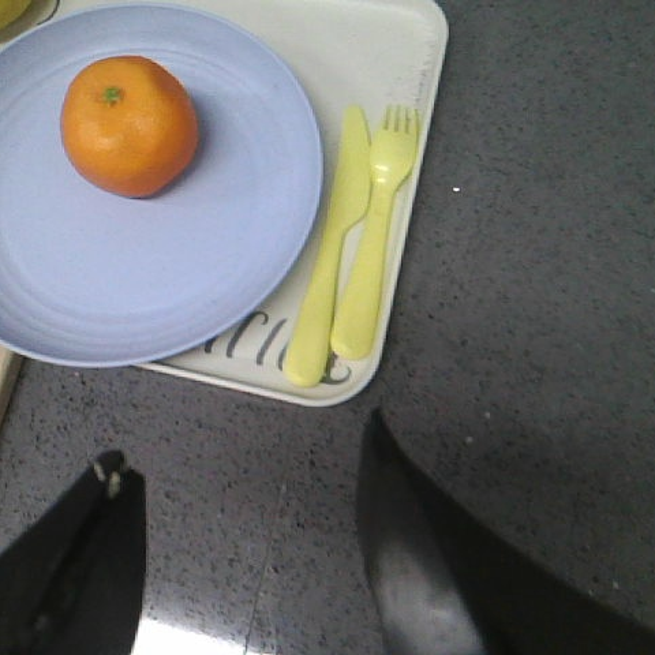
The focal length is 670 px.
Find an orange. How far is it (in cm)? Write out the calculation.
Pixel: (127, 116)
Edges: (129, 56), (129, 197)
Span in the image = 197 - 56 = 141 px
Actual span: about 7.1 cm
Depth = focal length * actual span / span in the image = 670 * 7.1 / 141 = 33.7 cm
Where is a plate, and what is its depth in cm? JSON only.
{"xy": [77, 273], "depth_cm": 38.2}
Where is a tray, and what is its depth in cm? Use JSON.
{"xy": [370, 53], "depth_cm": 40.6}
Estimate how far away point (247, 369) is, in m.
0.356
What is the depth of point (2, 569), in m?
0.077
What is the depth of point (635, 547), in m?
0.320
